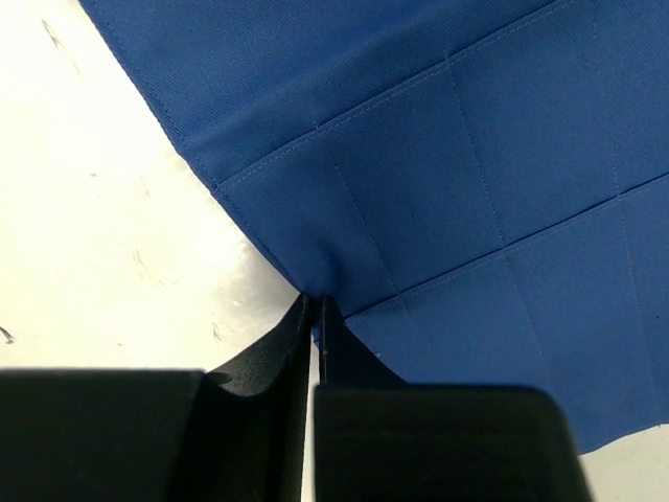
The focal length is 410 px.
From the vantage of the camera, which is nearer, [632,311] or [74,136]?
[74,136]

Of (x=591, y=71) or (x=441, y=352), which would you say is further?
(x=441, y=352)

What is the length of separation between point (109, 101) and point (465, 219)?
114 millimetres

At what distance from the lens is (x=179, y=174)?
0.411ft

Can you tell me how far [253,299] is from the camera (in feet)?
0.484

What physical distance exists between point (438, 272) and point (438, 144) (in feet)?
0.148

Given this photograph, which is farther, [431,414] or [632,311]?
[632,311]

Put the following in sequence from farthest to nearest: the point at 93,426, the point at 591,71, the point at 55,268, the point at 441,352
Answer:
1. the point at 441,352
2. the point at 55,268
3. the point at 591,71
4. the point at 93,426

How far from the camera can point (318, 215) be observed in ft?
0.433

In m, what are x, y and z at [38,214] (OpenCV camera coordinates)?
(-0.094, -0.012, 0.130)

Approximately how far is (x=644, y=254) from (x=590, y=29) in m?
0.082

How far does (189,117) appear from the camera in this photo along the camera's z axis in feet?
0.383

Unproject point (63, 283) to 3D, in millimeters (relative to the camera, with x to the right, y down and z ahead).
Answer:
(-94, 11, 142)

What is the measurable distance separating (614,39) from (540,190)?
1.76 inches

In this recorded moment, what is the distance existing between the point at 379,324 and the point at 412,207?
4.8 centimetres

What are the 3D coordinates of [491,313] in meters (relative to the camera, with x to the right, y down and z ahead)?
(0.060, 0.022, 0.154)

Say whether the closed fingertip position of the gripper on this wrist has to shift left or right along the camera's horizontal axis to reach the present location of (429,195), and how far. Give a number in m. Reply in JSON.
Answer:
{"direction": "right", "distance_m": 0.036}

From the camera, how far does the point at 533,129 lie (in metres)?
0.122

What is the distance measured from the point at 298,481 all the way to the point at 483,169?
0.101m

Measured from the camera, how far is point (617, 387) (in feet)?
0.576

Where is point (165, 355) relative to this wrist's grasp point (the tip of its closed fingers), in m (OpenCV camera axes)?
(-0.059, 0.022, 0.008)

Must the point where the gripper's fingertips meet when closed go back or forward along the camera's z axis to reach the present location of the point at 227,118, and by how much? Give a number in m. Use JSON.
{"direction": "back", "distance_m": 0.033}

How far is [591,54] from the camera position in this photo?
4.42 inches

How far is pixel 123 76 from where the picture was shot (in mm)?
112

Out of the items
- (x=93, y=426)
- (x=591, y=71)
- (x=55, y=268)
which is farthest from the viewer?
(x=55, y=268)

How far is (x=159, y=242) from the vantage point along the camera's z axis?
13.6cm

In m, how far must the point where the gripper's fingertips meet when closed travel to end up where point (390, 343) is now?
0.034
